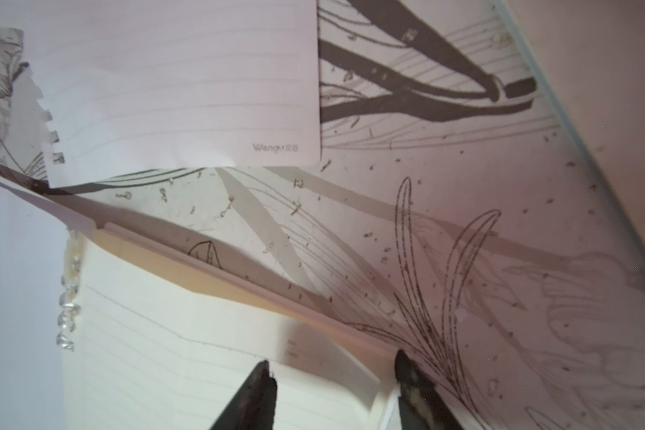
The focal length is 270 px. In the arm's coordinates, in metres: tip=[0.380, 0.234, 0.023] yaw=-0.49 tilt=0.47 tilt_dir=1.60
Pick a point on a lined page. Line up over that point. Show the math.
Lined page: at (174, 78)
Spot straight below the gripper: (344, 356)
Offset right in the image ≈ -0.072 m
Offset up in the image ≈ 0.105 m
Image right, in the arm's axes = (cos(yaw), sin(yaw)) = (cos(-0.49), sin(-0.49)) = (0.882, -0.471)
Image up, in the arm's axes = (-sin(yaw), cos(yaw)) = (0.471, 0.882)
Move = offset right × image right + offset up × image up = -0.072 × (0.882, -0.471) + 0.105 × (0.471, 0.882) = (-0.014, 0.127) m
Goal = tip + move = (0.380, 0.234) + (-0.014, 0.127) = (0.366, 0.361) m
Distance to move = √((-0.014)² + 0.127²) = 0.128 m
Lined up already (within 0.02 m)? 0.128 ≥ 0.02, so no
